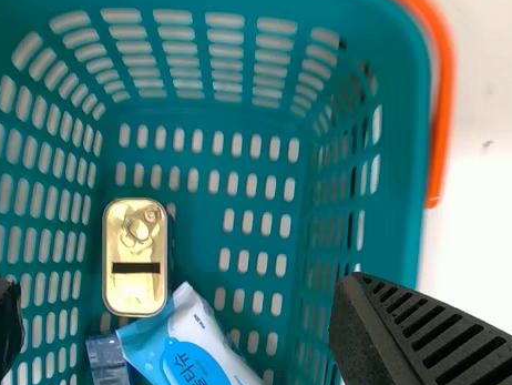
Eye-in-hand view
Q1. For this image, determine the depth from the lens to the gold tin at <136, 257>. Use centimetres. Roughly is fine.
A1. Somewhere near 38 cm.

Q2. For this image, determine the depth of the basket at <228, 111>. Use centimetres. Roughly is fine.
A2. Somewhere near 41 cm.

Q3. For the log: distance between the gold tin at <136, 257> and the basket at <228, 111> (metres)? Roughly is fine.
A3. Close to 0.16 m.

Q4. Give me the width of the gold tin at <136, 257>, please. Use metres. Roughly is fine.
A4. Approximately 0.06 m.

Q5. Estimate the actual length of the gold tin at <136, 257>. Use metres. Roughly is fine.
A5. around 0.10 m

